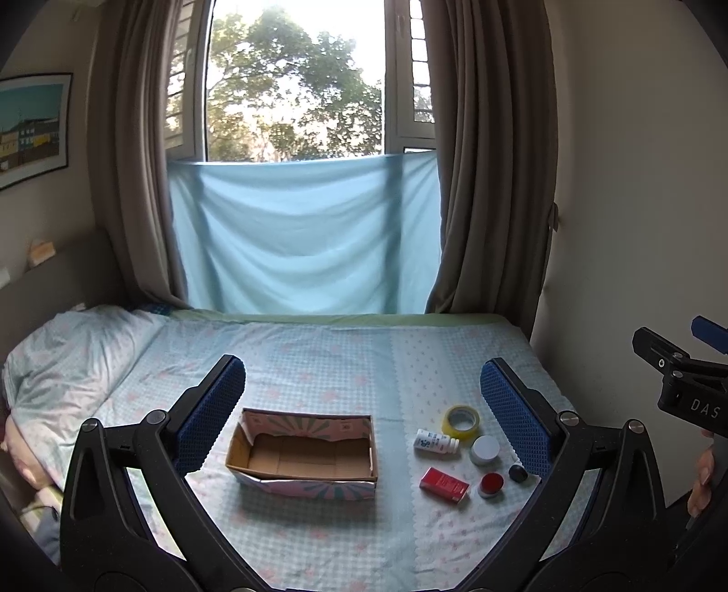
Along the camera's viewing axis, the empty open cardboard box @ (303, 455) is 0.569m out.
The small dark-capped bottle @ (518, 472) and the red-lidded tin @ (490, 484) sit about 0.074m from each other.
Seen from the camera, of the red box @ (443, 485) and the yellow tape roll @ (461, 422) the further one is the yellow tape roll.
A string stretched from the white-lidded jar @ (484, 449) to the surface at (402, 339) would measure 0.512m.
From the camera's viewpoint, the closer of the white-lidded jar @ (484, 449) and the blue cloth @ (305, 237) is the white-lidded jar.
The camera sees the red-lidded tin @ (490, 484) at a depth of 0.443m.
